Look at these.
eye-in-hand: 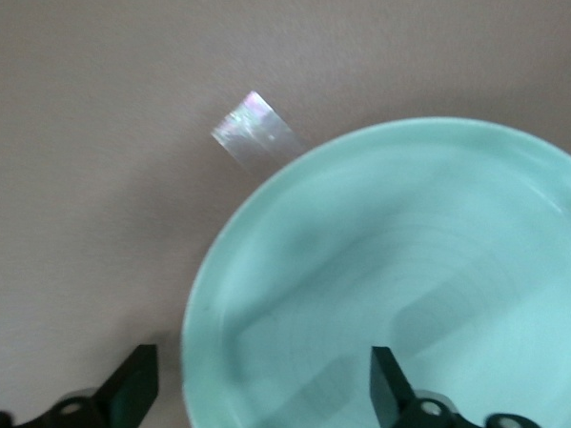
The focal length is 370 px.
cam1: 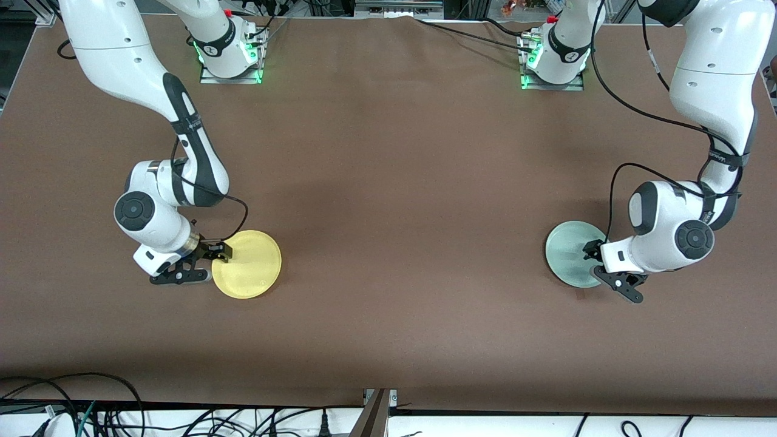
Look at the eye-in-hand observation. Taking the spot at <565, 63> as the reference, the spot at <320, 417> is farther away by 2 centimetres.
